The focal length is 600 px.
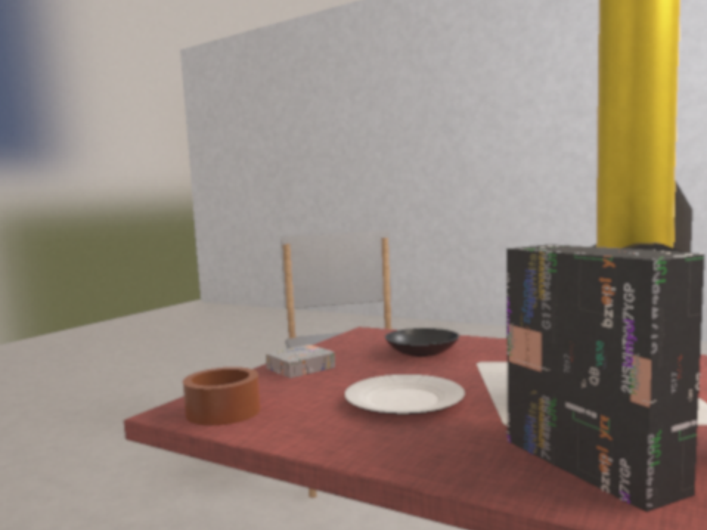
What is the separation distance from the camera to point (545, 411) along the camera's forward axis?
1.963ft

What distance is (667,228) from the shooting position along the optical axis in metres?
0.684

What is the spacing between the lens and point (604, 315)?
1.722 ft

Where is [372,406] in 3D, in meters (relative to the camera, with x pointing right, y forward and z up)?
(0.024, 0.748, -0.177)

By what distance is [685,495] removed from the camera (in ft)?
1.706

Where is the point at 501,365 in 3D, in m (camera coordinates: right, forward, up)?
(0.230, 0.949, -0.158)

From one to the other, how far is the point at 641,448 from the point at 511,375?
16.0cm

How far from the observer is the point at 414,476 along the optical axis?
0.581 metres

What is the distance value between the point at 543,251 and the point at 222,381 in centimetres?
46.3

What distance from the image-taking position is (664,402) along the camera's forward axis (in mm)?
498

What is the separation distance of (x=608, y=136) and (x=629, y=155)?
0.108ft

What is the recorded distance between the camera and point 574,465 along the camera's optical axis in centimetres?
56.8

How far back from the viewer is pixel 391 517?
1833 millimetres

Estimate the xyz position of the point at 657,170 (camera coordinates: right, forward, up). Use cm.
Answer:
(32.8, 67.2, 10.1)

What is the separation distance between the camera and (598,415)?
0.539 meters
